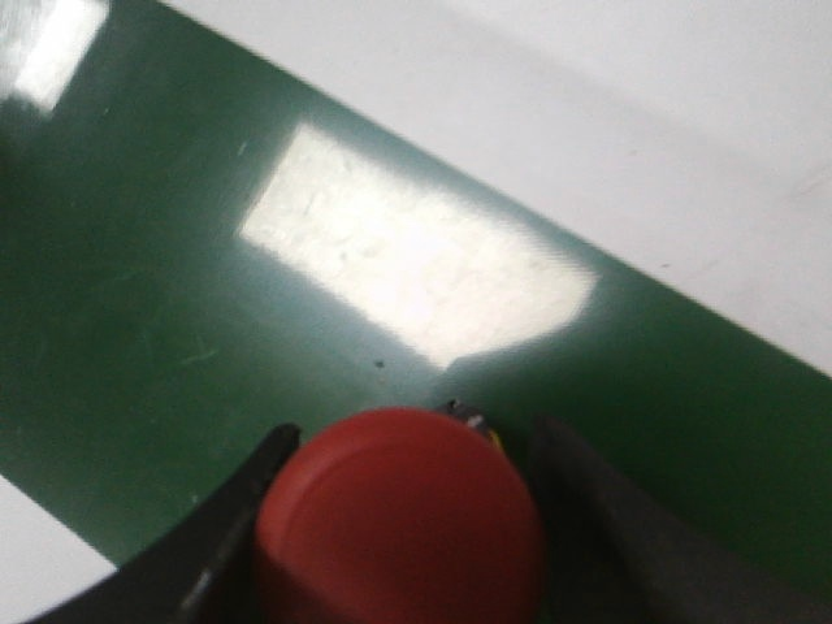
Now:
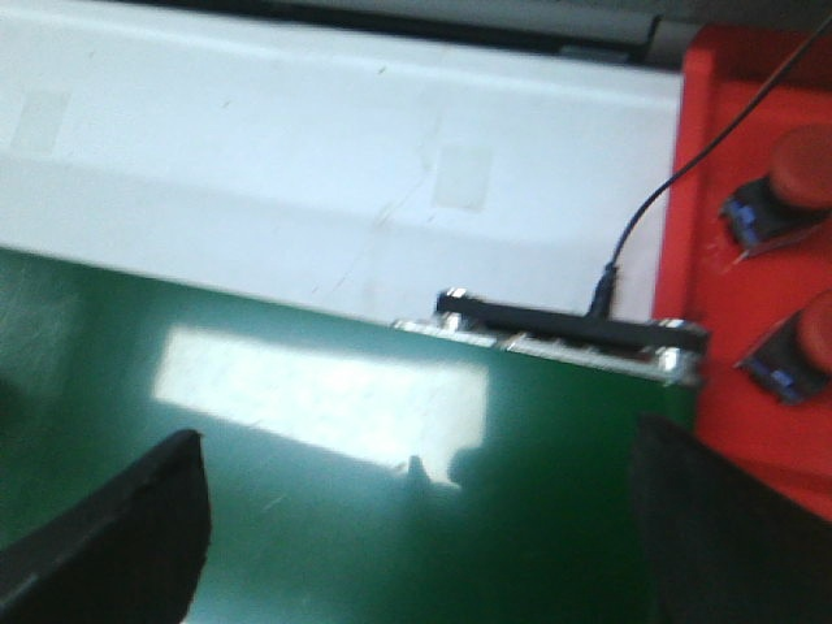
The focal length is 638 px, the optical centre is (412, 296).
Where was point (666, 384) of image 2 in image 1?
out of view
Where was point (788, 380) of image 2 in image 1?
out of view
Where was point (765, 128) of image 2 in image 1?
out of view
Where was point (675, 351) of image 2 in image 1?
out of view
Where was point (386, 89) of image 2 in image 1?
out of view
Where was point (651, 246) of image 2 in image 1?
out of view
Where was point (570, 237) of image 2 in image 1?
out of view
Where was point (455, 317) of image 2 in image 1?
out of view
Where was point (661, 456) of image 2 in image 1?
on the gripper
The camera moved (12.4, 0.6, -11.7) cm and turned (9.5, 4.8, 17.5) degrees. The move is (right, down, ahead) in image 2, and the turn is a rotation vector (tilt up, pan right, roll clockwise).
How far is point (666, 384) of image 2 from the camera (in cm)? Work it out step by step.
Same point in image 1: out of view, so can't triangulate
Depth by eye ≈ 25.6 cm
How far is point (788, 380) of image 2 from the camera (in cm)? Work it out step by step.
Same point in image 1: out of view, so can't triangulate
Depth by eye ≈ 28.5 cm
